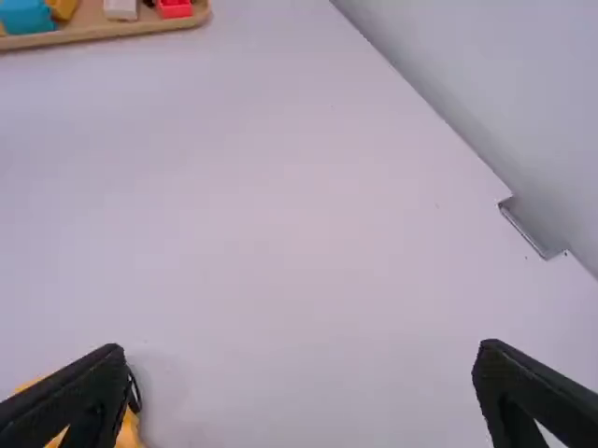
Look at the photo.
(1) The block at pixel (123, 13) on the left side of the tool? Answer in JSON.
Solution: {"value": true}
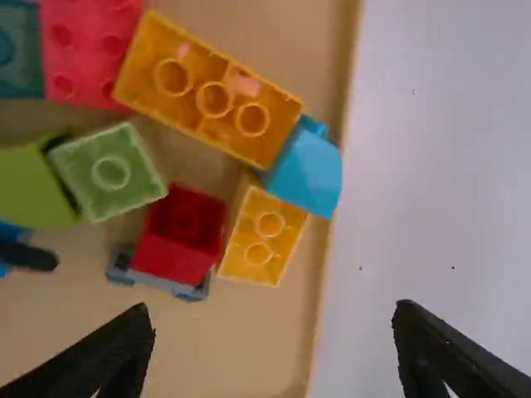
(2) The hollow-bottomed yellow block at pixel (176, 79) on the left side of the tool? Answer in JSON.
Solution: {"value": true}
